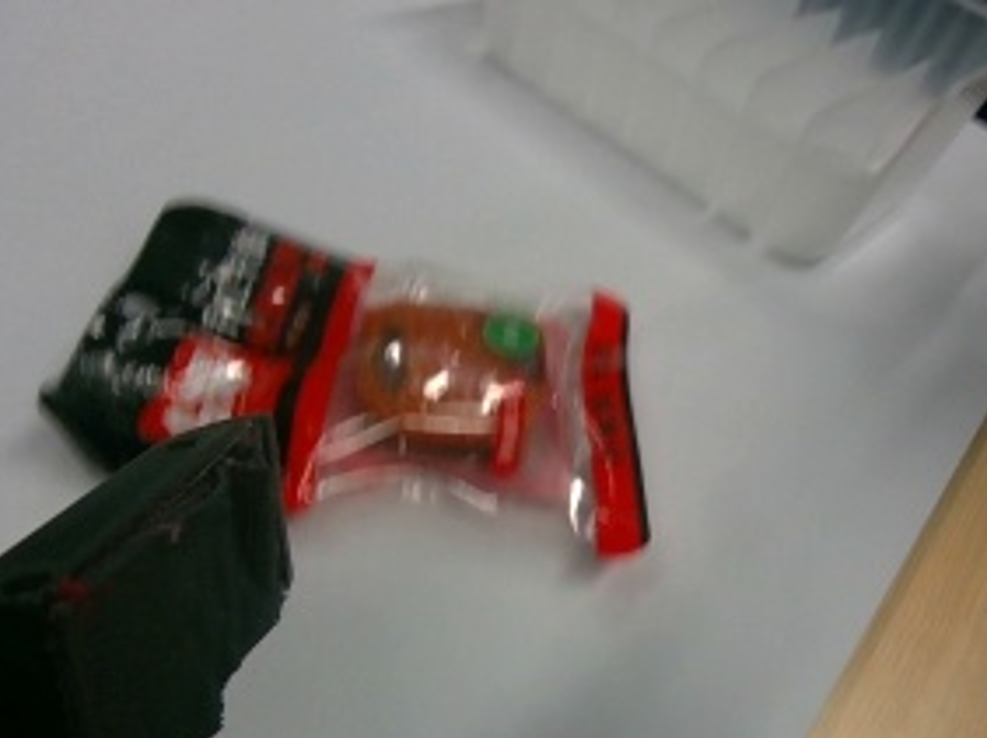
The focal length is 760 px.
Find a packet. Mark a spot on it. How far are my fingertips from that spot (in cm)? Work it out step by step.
Where the fingertips would meet: at (642, 470), depth ≈ 11.4 cm
Packet: at (439, 389), depth ≈ 21.4 cm
Ahead = object depth − fingertip depth = 21.4 − 11.4 = 10.0 cm
Right of the fingertips ≈ -4.8 cm
Down from the fingertips ≈ -1.6 cm
Total distance = √(ahead² + right² + down²) = √(10.0² + (-4.8)² + (-1.6)²) = 11.2 cm
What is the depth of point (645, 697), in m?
0.195
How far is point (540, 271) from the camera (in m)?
0.297
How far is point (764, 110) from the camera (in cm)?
31.8
